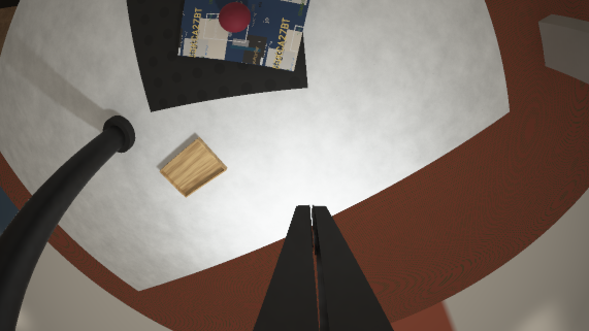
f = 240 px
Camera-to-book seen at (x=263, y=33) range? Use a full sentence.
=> By my estimate, the book seen at (x=263, y=33) is 36.3 centimetres from the camera.
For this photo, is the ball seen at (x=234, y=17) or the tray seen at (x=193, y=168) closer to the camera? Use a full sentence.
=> Of the ball seen at (x=234, y=17) and the tray seen at (x=193, y=168), nearest the camera position is the ball.
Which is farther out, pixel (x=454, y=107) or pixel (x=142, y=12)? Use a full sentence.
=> From the camera's viewpoint, the farther of pixel (x=454, y=107) and pixel (x=142, y=12) is pixel (x=454, y=107).
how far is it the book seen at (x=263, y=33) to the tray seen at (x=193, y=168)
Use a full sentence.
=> The actual distance between the book seen at (x=263, y=33) and the tray seen at (x=193, y=168) is close to 33.0 centimetres.
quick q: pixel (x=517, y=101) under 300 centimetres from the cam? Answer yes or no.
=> yes
